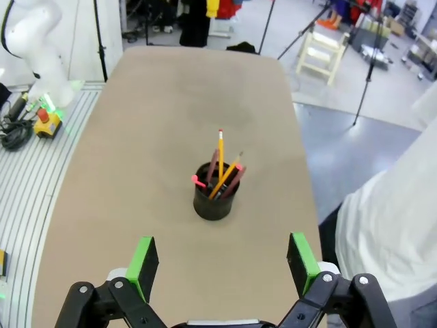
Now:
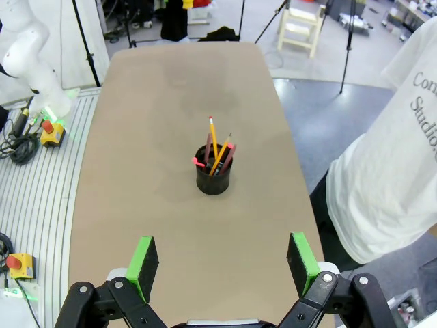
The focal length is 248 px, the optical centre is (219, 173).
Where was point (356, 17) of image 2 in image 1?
[377, 50]
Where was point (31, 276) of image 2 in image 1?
[0, 273]
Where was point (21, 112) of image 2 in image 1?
[21, 96]
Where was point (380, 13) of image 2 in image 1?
[401, 49]
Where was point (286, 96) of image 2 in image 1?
[300, 121]
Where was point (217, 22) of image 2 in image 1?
[238, 37]
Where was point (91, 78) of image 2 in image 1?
[101, 74]
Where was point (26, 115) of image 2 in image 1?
[26, 99]
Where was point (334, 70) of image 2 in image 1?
[350, 100]
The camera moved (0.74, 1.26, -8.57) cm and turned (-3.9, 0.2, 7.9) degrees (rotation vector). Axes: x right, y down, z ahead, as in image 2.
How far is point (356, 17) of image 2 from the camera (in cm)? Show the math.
Same point in image 1: (377, 50)
Lens distortion: too large to triangulate
Estimated depth ≈ 308.1 cm
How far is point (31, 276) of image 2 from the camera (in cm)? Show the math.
Same point in image 1: (0, 273)
Lens distortion: too large to triangulate
Estimated depth ≈ 53.9 cm
